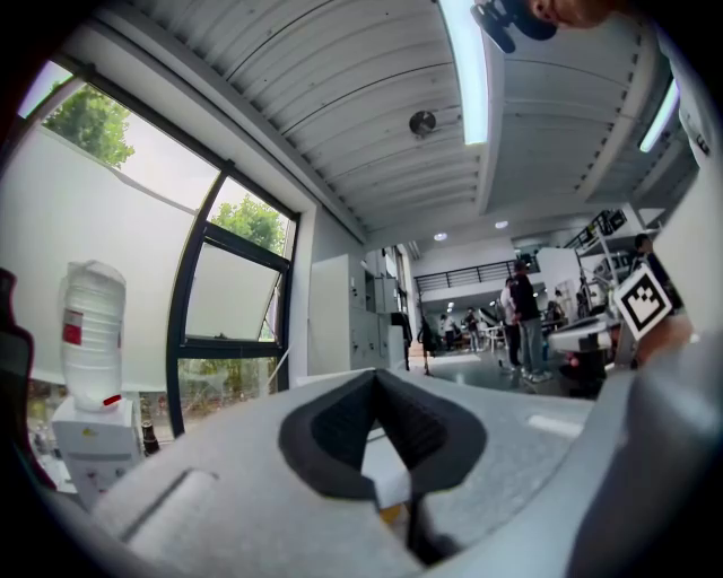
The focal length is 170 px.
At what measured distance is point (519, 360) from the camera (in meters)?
2.18

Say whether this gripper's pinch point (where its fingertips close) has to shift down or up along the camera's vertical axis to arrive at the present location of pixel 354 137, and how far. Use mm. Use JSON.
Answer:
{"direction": "up", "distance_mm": 1436}

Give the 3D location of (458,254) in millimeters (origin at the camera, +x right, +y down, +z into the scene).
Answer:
(3678, -1372, 6645)

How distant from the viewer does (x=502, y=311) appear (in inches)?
96.56

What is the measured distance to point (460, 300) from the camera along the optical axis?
6582 millimetres

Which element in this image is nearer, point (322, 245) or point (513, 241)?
point (322, 245)

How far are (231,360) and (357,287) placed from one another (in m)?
1.16

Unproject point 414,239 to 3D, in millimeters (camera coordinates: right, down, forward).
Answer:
(661, -715, 2483)

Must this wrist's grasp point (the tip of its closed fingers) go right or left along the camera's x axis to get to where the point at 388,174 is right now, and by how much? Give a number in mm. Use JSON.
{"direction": "right", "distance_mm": 191}

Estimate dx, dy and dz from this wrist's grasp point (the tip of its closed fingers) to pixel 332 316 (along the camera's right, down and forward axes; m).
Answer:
(-0.297, 0.175, 1.187)

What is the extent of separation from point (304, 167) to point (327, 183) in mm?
390

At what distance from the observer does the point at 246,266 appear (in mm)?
1292

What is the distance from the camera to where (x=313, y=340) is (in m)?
1.32

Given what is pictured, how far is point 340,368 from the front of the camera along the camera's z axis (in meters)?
1.16

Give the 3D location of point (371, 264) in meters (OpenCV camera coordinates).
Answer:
(0.019, -0.402, 3.021)

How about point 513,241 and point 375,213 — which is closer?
point 375,213

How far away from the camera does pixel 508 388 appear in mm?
1627

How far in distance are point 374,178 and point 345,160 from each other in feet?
1.29

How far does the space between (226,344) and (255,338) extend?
466 millimetres

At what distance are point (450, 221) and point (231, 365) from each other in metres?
2.88

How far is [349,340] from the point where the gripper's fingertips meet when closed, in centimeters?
114.5

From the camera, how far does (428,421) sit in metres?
0.06

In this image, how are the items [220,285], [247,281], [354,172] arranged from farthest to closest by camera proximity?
[354,172], [247,281], [220,285]

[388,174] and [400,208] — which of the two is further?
[400,208]

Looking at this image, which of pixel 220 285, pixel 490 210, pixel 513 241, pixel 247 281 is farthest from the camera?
pixel 513 241

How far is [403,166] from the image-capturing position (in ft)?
5.22

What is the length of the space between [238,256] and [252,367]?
3.036 ft
